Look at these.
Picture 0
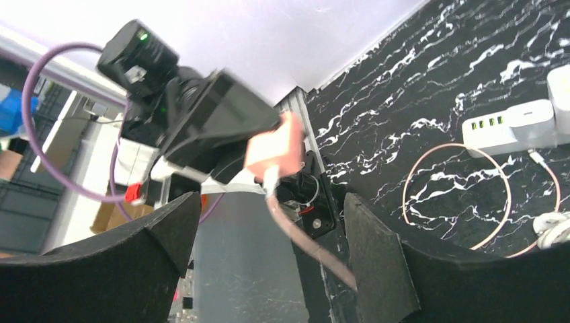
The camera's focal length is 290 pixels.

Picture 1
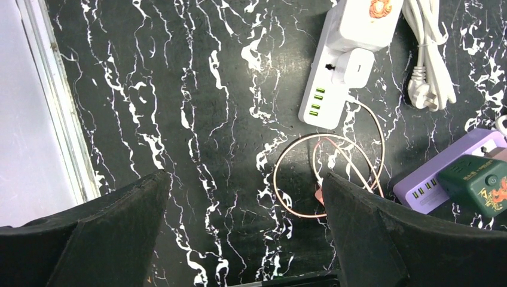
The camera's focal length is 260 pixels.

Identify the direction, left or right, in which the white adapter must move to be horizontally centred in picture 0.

Left.

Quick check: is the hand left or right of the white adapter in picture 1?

Left.

